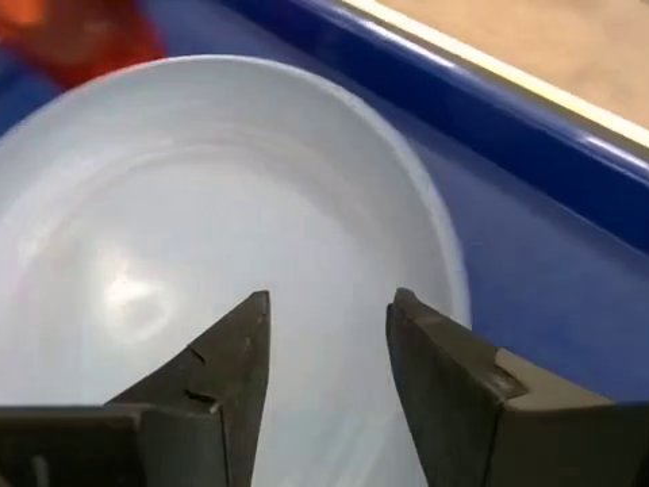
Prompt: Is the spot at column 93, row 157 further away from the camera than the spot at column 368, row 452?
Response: yes

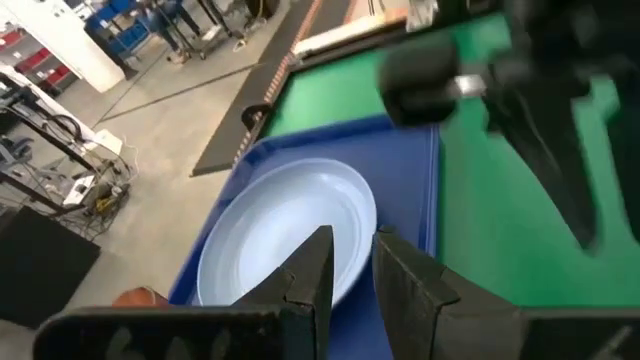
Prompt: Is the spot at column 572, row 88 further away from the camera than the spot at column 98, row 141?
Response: no

